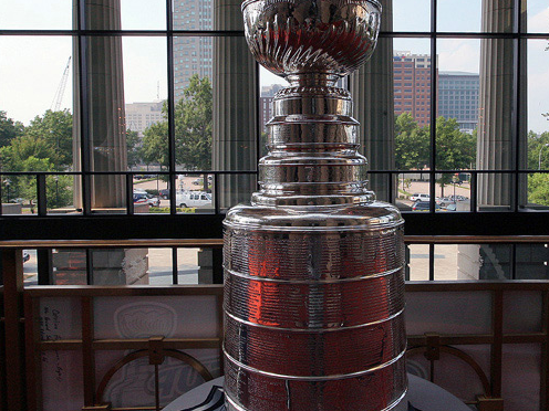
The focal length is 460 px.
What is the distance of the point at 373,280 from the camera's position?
1020 mm

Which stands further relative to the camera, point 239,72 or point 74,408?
point 239,72

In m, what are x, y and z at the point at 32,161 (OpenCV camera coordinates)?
(-3.92, -0.73, 7.77)

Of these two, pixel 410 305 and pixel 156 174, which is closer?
pixel 410 305

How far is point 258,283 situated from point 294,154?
1.04 ft

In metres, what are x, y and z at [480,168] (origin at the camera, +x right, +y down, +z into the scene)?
(3.58, -0.64, 7.59)

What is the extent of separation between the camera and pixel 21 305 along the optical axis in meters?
1.87

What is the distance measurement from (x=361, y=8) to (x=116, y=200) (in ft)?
24.2

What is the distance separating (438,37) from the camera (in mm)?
7434

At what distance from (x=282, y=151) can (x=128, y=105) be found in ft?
23.8

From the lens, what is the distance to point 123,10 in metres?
7.57

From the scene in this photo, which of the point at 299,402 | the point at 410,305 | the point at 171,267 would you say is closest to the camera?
the point at 299,402

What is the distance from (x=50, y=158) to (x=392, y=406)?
25.8 ft

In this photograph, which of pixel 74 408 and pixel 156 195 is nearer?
pixel 74 408

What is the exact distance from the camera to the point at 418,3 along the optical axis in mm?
7359

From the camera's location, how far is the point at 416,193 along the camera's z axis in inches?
301

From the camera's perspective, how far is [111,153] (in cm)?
783

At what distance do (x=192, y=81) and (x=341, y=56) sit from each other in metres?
7.00

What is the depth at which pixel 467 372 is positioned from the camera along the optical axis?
1783mm

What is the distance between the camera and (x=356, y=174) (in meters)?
1.10

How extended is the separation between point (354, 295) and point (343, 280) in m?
0.05

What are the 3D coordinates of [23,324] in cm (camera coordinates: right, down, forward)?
(-96, 45, 186)

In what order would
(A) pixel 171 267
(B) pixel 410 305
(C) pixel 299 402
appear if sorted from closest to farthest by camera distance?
(C) pixel 299 402
(B) pixel 410 305
(A) pixel 171 267
